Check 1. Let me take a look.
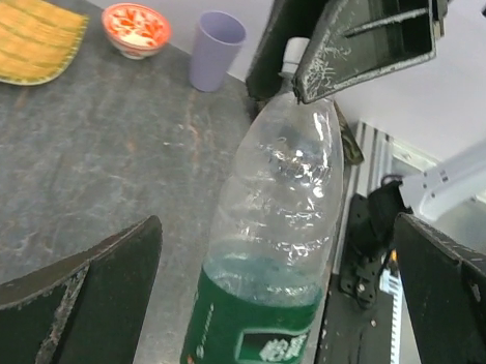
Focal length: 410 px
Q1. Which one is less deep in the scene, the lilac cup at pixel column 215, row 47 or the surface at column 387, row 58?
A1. The surface at column 387, row 58.

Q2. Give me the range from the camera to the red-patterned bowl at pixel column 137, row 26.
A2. ~30.0 inches.

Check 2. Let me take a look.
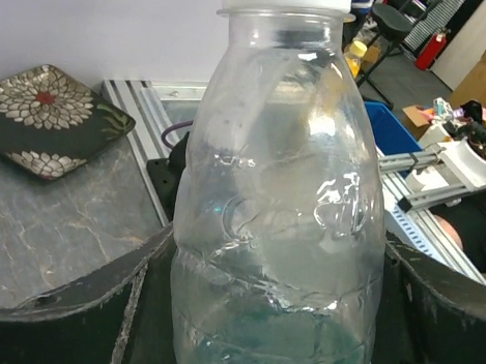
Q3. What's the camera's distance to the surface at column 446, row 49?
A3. ~146.5 inches.

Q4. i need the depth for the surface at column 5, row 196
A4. ~21.6 inches.

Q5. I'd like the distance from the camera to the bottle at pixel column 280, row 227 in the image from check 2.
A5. ~3.4 inches.

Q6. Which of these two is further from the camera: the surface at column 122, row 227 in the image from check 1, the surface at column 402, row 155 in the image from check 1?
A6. The surface at column 402, row 155 in the image from check 1.

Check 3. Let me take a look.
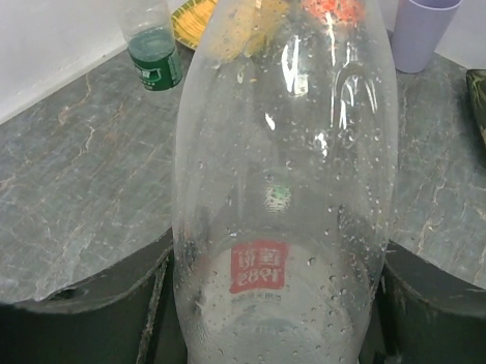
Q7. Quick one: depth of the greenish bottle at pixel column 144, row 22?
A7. ~19.0 inches.

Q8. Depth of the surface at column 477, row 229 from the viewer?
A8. ~18.7 inches.

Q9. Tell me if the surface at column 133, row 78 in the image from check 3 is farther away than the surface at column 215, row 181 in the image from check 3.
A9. Yes.

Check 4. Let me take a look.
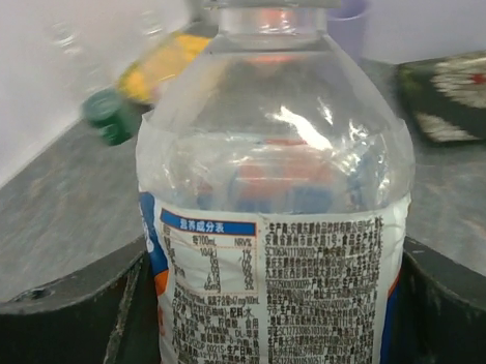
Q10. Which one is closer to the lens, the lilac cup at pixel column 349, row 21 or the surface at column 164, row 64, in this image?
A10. The lilac cup at pixel column 349, row 21.

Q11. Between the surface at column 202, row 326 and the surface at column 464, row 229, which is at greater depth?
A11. The surface at column 464, row 229.

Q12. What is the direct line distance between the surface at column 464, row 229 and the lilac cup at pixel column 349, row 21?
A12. ~13.4 inches.

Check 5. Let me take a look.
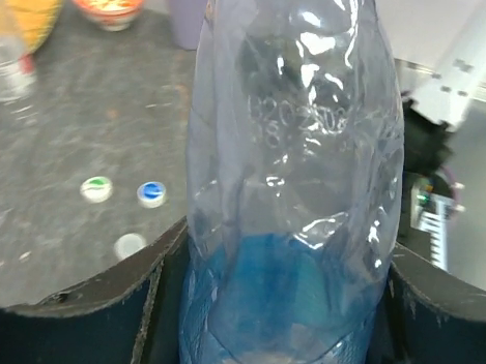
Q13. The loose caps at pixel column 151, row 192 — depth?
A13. ~20.4 inches.

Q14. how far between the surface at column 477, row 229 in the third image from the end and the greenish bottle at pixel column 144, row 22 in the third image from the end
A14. ~18.7 inches.

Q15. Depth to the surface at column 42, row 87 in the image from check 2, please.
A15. ~26.8 inches.

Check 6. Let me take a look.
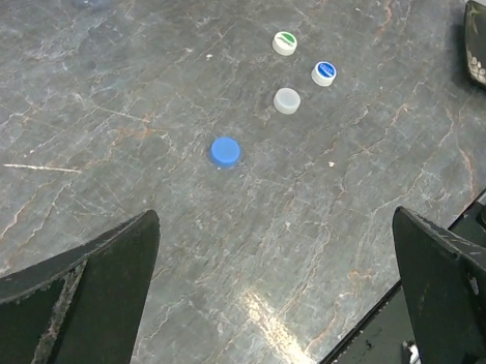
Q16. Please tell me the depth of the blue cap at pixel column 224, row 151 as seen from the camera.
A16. ~17.6 inches.

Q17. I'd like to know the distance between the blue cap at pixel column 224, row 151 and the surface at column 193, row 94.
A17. ~3.4 inches.

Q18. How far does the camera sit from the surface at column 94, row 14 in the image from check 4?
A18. ~29.0 inches.

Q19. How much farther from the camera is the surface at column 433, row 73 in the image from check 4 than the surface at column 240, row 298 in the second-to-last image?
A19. 22.4 inches.

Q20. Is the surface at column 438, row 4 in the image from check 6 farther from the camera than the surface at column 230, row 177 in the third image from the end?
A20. Yes.

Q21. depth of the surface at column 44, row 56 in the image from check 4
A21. ~27.2 inches.

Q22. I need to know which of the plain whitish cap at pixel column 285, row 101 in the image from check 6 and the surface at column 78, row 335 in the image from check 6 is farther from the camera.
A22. The plain whitish cap at pixel column 285, row 101 in the image from check 6.

